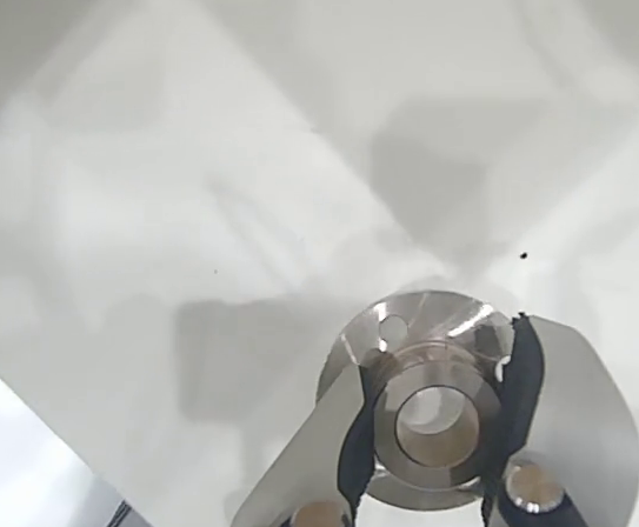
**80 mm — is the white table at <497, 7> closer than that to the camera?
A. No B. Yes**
A

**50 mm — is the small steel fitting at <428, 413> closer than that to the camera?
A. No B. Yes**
A

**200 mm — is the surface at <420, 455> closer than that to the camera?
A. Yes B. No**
A

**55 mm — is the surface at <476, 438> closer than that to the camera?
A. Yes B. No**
B

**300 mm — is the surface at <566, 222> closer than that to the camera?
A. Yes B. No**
A

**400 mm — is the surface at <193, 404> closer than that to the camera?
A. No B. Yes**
B

